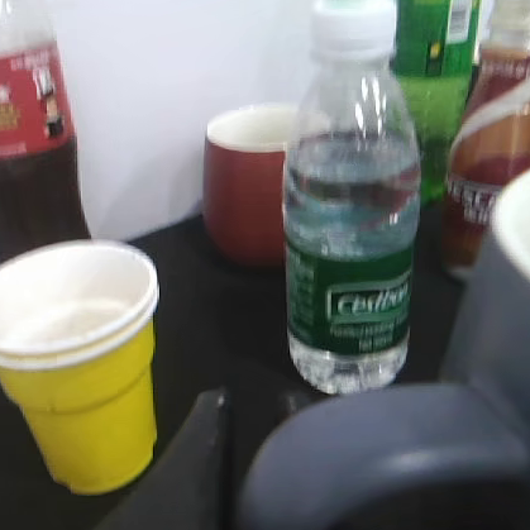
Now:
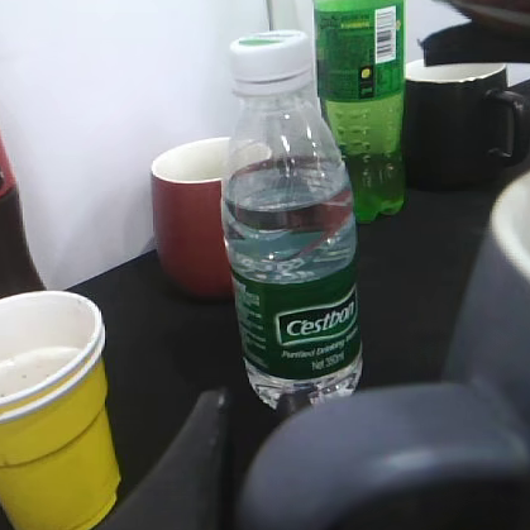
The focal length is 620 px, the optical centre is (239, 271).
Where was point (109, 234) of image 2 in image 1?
[156, 195]
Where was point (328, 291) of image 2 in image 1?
[383, 271]
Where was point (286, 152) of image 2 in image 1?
[358, 123]
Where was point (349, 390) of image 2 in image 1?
[391, 376]
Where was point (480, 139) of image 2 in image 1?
out of view
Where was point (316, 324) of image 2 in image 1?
[368, 304]
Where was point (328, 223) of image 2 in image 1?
[391, 201]
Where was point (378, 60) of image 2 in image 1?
[450, 38]
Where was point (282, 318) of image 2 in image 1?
[334, 294]
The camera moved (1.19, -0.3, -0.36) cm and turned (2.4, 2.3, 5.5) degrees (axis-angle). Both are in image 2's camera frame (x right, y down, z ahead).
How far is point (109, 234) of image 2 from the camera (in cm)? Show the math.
Match in image 1: (156, 195)
Lens distortion: small
Without the rotation = (156, 195) rotated by (-2.4, -2.3, -5.5) degrees = (125, 230)
Disparity in x = 125 - 109 = 16 px
Pixels from centre = 125 - 239 = -114 px
Depth = (focal length × move right - pixels from centre × move ahead) / disparity = (620 × 1.19 - (-114) × (-0.36)) / 16 = (737.8 - 41.04) / 16 = 696.76 / 16 = 43.5 cm
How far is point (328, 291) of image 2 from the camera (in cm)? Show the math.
Match in image 1: (383, 271)
Lens distortion: small
Without the rotation = (383, 271) rotated by (-2.4, -2.3, -5.5) degrees = (358, 284)
Disparity in x = 358 - 328 = 30 px
Pixels from centre = 358 - 239 = 119 px
Depth = (focal length × move right - pixels from centre × move ahead) / disparity = (620 × 1.19 - 119 × (-0.36)) / 30 = (737.8 - (-42.84)) / 30 = 780.64 / 30 = 26.0 cm
